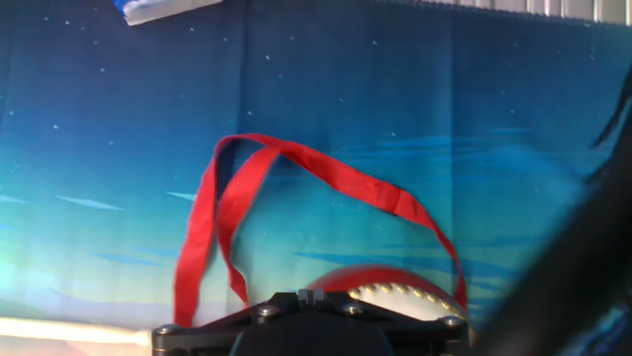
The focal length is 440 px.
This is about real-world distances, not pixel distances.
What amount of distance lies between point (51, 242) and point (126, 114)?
136 mm

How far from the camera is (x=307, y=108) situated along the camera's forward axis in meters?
0.448

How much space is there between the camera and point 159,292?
0.418 m

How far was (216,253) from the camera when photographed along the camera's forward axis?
425 millimetres

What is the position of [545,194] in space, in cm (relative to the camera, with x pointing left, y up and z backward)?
(-23.8, -2.1, -47.1)

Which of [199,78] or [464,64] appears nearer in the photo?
[199,78]

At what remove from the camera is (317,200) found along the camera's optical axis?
44.2 cm

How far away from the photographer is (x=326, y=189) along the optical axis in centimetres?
44.4

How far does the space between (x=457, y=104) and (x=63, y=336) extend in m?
0.440

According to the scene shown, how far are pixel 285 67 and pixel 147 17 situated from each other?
0.138 meters

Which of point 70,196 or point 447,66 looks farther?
point 447,66

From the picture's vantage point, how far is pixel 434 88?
1.526ft

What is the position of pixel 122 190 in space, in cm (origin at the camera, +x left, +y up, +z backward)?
(18.4, -1.5, -42.1)

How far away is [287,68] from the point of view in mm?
448

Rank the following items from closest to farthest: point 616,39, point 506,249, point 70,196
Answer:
point 70,196
point 506,249
point 616,39

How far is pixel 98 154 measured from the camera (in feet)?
1.380

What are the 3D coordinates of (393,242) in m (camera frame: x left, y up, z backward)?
(-0.075, -0.069, -0.448)

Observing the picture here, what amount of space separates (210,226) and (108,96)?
6.21 inches

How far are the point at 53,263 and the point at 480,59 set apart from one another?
0.464 meters

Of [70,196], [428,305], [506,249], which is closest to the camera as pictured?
[428,305]

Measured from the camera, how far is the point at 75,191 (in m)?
0.416

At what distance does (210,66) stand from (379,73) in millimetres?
170

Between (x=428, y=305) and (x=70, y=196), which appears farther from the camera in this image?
(x=70, y=196)
